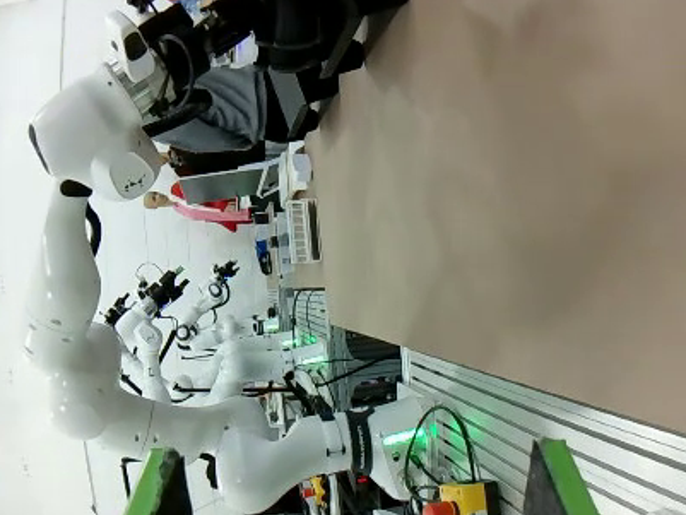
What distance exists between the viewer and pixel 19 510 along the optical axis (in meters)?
4.282

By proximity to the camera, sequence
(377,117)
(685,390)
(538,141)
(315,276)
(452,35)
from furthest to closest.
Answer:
(315,276) → (377,117) → (452,35) → (538,141) → (685,390)

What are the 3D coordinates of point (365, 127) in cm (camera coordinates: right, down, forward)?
(3.3, -19.0, 89.2)

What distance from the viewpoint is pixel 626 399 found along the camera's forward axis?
0.326 metres

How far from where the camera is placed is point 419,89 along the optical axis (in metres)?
0.645

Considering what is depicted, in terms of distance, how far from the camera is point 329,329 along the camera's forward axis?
2.223 metres

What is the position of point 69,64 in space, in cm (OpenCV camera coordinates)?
(-221.9, -159.9, 456.3)

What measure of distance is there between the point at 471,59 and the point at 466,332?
0.814 feet

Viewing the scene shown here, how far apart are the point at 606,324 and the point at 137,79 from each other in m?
0.541

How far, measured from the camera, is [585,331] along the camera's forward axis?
36.9 centimetres

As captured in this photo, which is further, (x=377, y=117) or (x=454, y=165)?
(x=377, y=117)

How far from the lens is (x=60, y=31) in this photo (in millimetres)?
4540

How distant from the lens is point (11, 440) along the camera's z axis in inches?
168.83

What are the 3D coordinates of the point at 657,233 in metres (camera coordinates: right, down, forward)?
(0.163, -0.014, 0.293)

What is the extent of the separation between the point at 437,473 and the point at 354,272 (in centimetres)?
38.0

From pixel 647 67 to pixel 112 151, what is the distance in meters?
0.565

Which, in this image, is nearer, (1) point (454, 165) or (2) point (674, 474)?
(2) point (674, 474)

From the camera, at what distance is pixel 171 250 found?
16.436ft

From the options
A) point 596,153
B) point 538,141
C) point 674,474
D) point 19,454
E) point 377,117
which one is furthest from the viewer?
point 19,454

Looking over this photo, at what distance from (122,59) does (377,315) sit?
49.3 cm

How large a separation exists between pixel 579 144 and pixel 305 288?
2203 millimetres

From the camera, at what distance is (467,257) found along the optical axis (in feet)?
1.813

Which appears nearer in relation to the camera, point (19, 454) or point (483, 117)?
point (483, 117)
